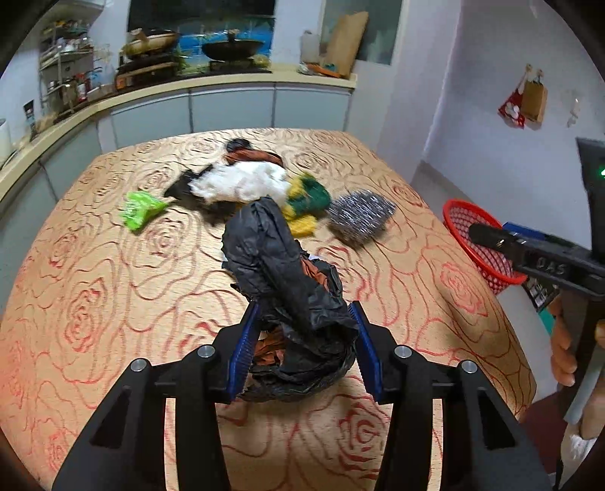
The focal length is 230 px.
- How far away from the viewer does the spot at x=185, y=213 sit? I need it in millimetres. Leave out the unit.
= 251
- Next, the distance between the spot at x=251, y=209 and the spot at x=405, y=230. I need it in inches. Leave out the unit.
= 9.2
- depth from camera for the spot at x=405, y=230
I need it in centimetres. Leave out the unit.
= 27.4
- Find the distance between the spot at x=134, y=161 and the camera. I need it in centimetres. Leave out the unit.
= 34.6
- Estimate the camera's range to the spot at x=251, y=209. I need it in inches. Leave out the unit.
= 3.9
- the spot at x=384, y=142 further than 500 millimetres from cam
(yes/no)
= yes
